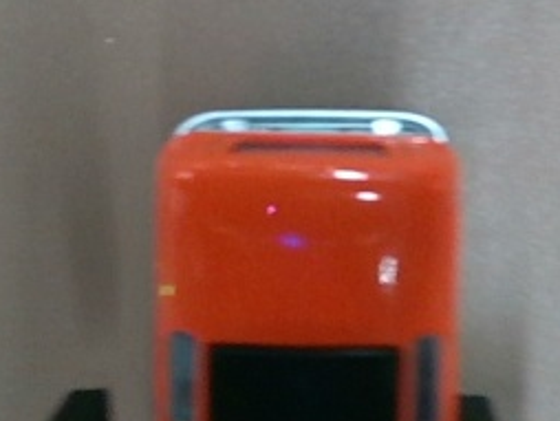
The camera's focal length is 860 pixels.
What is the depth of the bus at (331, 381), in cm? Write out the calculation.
True size ≈ 4.7 cm
Edges: (155, 380), (457, 382)
Size in the image = √((457 - 155)² + (382 - 380)²) = 302 px
Distance from the camera = focal length × true size / size in the image = 860 × 4.7 / 302 = 13.4 cm
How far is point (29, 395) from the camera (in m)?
0.167
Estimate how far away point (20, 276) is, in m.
0.166
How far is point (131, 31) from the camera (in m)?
0.166
